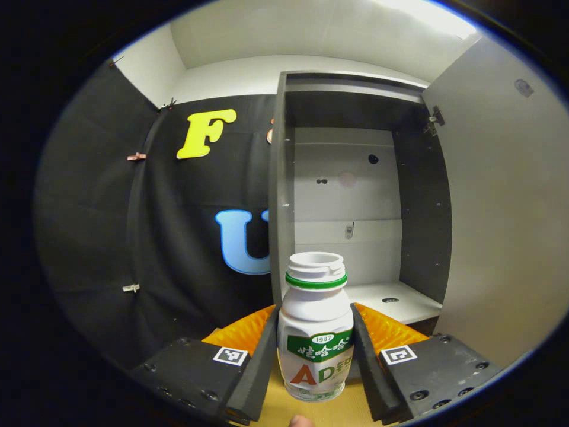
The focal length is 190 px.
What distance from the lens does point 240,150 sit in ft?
2.59

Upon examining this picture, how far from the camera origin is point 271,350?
0.09 m

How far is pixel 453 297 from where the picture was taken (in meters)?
0.23

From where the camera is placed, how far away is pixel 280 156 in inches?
12.21

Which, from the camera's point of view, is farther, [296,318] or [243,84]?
[243,84]

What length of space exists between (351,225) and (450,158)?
365 mm

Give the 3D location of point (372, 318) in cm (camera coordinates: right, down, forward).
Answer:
(5.7, 8.2, 10.1)

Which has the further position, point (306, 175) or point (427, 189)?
point (306, 175)

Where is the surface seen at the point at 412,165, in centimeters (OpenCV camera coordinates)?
(36.3, -16.0, 43.9)

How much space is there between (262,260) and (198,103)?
1.02 metres

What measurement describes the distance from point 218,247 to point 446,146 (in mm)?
829

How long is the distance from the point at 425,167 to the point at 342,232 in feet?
1.07

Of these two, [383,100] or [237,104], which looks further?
[237,104]

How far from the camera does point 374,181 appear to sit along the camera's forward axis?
55.7cm

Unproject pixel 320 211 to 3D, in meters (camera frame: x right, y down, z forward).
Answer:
(0.111, -0.007, 0.569)

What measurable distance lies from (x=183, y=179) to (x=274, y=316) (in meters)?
0.84

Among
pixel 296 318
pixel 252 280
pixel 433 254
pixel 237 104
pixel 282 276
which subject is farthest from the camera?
pixel 237 104

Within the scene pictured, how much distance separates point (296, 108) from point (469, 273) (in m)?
0.58

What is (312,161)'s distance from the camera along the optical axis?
586 mm

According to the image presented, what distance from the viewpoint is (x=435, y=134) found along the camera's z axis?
0.29m

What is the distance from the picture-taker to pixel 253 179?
766mm

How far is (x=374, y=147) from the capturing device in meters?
0.57

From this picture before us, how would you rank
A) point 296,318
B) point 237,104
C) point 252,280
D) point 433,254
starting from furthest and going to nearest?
point 237,104
point 252,280
point 433,254
point 296,318
